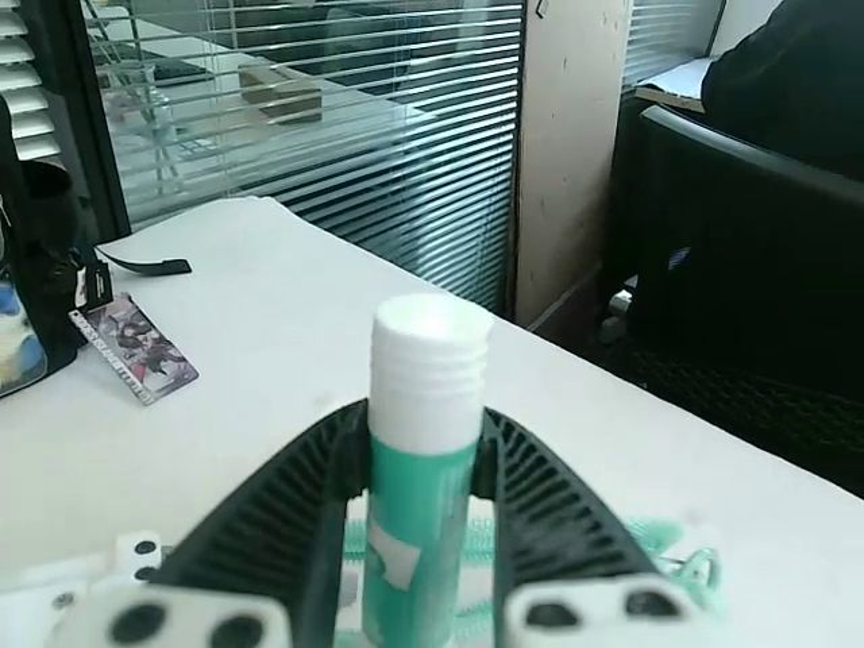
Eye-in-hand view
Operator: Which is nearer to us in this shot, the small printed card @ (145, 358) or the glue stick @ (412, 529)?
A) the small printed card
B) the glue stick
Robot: B)
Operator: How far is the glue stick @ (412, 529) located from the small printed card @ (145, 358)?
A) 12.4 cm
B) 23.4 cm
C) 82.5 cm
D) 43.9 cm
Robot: D)
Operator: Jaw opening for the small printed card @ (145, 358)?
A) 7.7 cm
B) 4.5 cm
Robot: B)
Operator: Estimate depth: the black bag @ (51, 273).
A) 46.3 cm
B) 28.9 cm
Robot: A)
